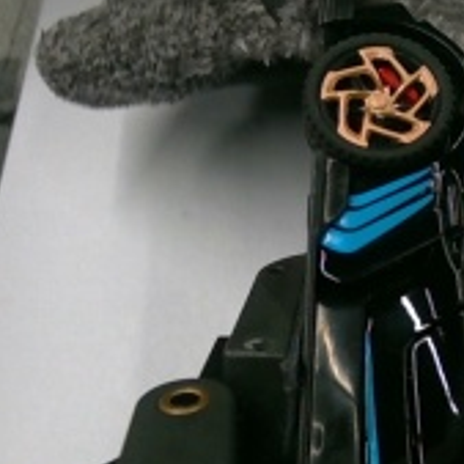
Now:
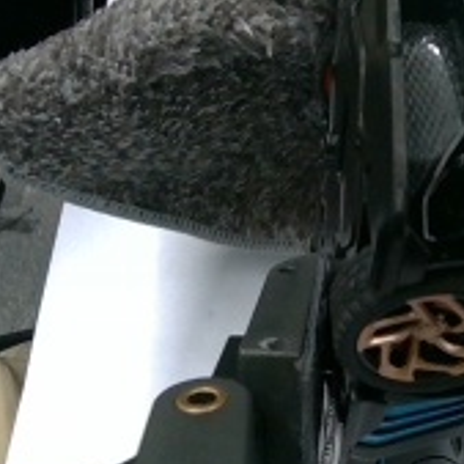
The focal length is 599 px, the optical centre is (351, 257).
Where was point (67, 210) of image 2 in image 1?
[26, 98]
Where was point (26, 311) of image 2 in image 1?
hidden
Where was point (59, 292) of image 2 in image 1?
[16, 190]
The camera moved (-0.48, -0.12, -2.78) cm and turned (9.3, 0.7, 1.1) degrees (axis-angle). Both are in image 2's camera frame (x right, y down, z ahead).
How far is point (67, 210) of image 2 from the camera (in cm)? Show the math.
Same point in image 1: (26, 98)
Lens distortion: small
Corrected for the turn = (26, 98) rotated by (-9.3, -0.7, -1.1) degrees = (24, 204)
Parallax in x = 24 − 67 = -43 px
Pixels from centre = 24 − 351 = -327 px
Depth = (focal length × move right − pixels from centre × move ahead) / parallax = (599 × (-0.48) − (-327) × (-2.78)) / (-43) = (-287.52 − 909.06) / (-43) = -1196.58 / (-43) = 27.8 cm
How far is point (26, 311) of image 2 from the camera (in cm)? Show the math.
Same point in image 1: hidden, so can't triangulate
Estimated depth ≈ 109.5 cm
